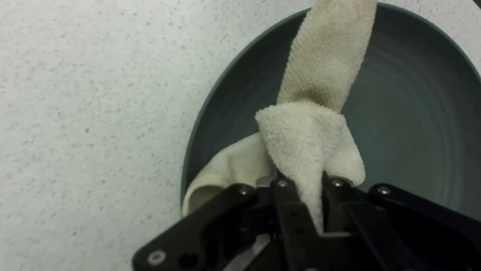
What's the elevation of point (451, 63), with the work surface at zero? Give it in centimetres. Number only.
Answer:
2.7
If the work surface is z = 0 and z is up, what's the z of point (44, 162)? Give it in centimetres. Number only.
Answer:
0.0
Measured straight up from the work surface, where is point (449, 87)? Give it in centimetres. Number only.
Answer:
1.6
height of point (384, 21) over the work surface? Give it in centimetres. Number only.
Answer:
1.8
